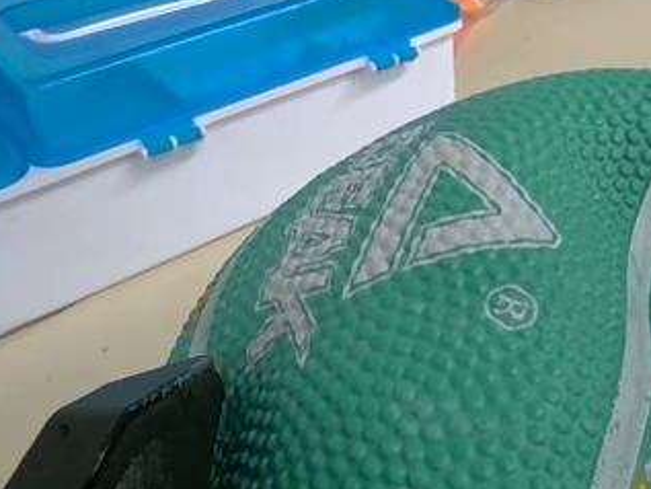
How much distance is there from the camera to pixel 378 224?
0.101 meters

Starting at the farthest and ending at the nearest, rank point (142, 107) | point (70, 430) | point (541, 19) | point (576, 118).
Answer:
point (541, 19), point (142, 107), point (576, 118), point (70, 430)

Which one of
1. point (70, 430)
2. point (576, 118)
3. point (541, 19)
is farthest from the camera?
point (541, 19)

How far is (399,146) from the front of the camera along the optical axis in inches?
4.72

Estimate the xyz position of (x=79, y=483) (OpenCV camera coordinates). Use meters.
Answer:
(-0.020, 0.019, 0.067)

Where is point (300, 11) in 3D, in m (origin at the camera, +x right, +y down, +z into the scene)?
(-0.010, -0.106, 0.383)

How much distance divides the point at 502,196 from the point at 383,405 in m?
0.034

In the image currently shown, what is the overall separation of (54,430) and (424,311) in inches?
1.50

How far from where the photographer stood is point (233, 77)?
37.5 cm

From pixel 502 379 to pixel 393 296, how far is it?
0.016m

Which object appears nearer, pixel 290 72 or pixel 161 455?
pixel 161 455

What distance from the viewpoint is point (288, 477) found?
0.272 feet

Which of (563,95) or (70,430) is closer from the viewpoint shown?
(70,430)

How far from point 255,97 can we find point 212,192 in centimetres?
4.7

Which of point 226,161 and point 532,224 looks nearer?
point 532,224

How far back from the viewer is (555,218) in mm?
98

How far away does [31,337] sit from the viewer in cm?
35.9

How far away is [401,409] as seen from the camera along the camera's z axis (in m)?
0.080

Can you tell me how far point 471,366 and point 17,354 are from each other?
0.306m

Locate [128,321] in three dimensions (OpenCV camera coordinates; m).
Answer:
(-0.083, 0.033, 0.357)

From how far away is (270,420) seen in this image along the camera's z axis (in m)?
0.090

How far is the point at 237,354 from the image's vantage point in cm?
10.4

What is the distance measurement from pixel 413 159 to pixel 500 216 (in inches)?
0.77
